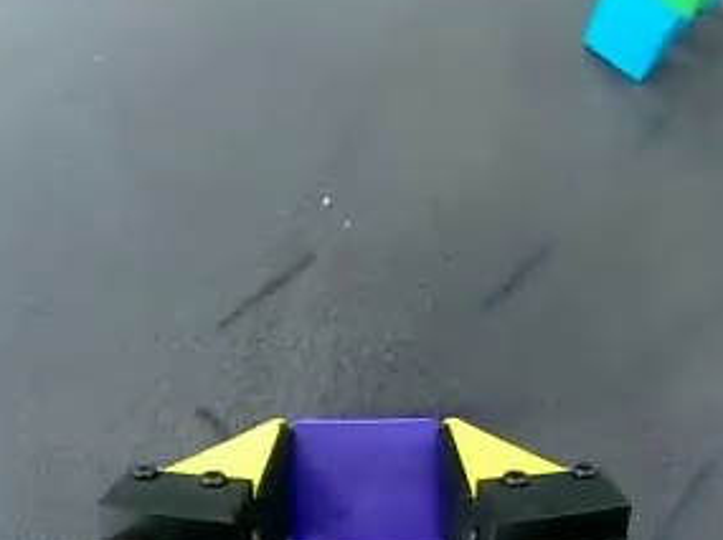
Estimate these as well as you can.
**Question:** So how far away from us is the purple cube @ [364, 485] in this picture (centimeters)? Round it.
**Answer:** 10

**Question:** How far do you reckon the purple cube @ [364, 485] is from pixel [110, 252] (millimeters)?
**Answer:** 108

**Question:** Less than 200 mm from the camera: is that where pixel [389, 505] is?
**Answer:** yes

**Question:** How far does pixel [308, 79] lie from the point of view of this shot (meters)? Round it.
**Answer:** 0.19

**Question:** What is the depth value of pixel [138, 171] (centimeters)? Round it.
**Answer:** 17

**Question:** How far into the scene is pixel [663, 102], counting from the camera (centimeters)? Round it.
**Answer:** 18

